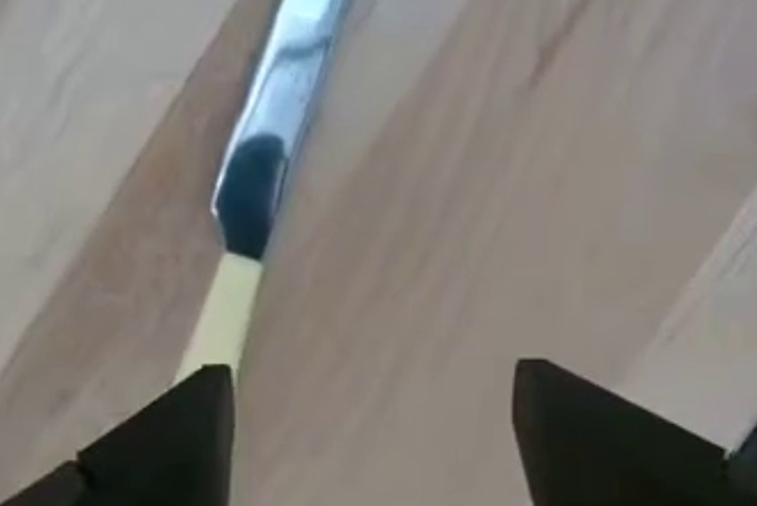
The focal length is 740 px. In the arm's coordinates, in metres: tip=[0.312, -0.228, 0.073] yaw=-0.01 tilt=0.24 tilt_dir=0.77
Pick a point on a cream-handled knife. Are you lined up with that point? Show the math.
Cream-handled knife: at (257, 230)
Where the gripper would land: (287, 277)
Gap right in the image ≈ -0.007 m
Gap up in the image ≈ 0.012 m
Image right, in the arm's axes = (cos(yaw), sin(yaw)) = (cos(-0.01), sin(-0.01)) = (1.000, -0.010)
Image up, in the arm's axes = (-sin(yaw), cos(yaw)) = (0.010, 1.000)
Move = gap right · image right + gap up · image up = -0.007 · (1.000, -0.010) + 0.012 · (0.010, 1.000) = (-0.007, 0.012) m
Goal = tip + move = (0.312, -0.228) + (-0.007, 0.012) = (0.305, -0.216) m
Distance to move = √((-0.007)² + 0.012²) = 0.014 m
Lined up (within 0.02 m)? 0.014 < 0.02, so yes
